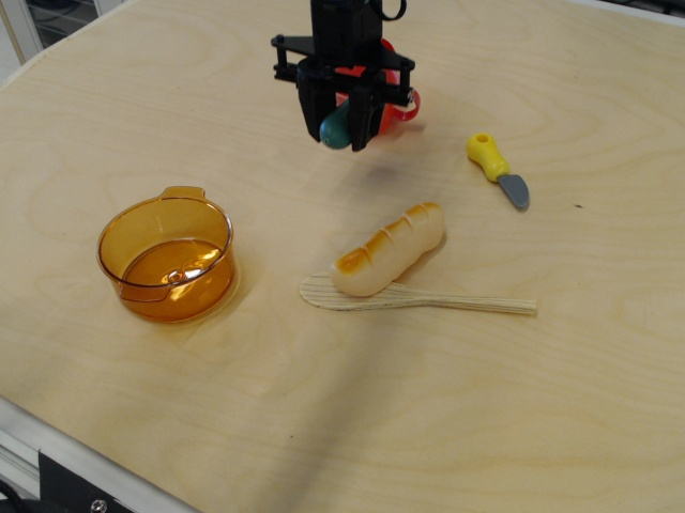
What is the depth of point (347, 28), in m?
0.396
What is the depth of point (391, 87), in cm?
42.0
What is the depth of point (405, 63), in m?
0.404
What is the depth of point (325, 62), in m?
0.416
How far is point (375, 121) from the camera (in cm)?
45.6
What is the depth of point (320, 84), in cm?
44.1
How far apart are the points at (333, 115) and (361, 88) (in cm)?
6.1
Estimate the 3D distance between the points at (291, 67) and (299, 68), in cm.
1.2
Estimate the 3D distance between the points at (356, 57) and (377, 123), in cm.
5.6
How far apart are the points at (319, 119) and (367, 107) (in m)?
0.047
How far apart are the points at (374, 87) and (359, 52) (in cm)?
2.4
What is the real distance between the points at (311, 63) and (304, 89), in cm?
1.7
